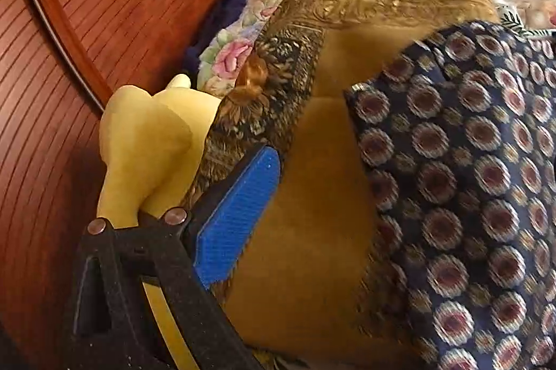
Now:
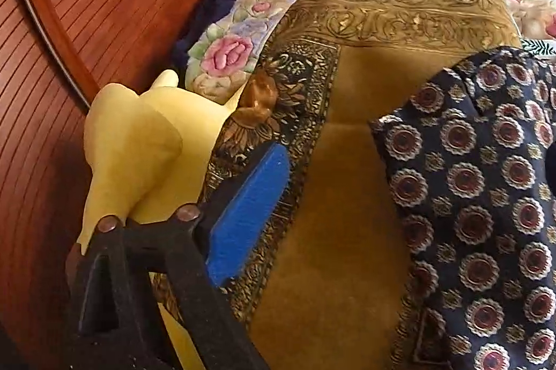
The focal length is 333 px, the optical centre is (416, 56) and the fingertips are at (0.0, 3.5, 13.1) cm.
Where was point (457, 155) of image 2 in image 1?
[422, 117]
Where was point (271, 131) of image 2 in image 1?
[262, 107]
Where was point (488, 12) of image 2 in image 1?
out of view
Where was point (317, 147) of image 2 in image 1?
[301, 119]
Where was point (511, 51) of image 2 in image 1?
[483, 25]
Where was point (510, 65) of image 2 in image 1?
[480, 37]
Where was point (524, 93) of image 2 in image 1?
[493, 62]
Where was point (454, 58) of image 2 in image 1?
[427, 32]
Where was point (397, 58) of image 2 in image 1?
[375, 37]
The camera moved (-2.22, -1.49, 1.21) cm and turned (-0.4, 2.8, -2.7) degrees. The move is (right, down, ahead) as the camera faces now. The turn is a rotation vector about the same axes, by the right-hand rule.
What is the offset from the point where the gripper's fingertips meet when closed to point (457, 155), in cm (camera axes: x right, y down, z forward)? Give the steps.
Match in image 1: (422, 117)
Lens distortion: small
Corrected for the turn = (422, 117) rotated by (0.4, -2.8, 2.7) degrees = (403, 114)
Parallax in x = 403 - 457 = -54 px
Pixels from centre = 403 - 416 = -13 px
Depth = (focal length × move right - pixels from centre × move ahead) / parallax = (333 × (-2.22) - (-13) × 1.21) / (-54) = (-739.26 - (-15.73)) / (-54) = -723.53 / (-54) = 13.4 cm
Right of the camera = (x - centre x) × depth / focal length = (457 - 416) × 13.4 / 333 = 1.6 cm
Down from the camera = (y - centre y) × depth / focal length = (155 - 56) × 13.4 / 333 = 4.0 cm
From the fingertips = (right, down, depth) - fingertips = (1.6, 4.0, 13.4) - (0.0, 3.5, 13.1) = (1.6, 0.5, 0.3) cm
Is that point where the fingertips would close? yes
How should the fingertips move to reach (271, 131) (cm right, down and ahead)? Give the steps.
Match in image 1: (262, 107)
Lens distortion: too large to triangulate
Depth ≈ 14.9 cm
Right of the camera ≈ -7.1 cm
Down from the camera ≈ 3.7 cm
From the fingertips = (right, down, depth) - fingertips = (-7.1, 3.7, 14.9) - (0.0, 3.5, 13.1) = (-7.1, 0.2, 1.8) cm
Is that point where the fingertips would close? no
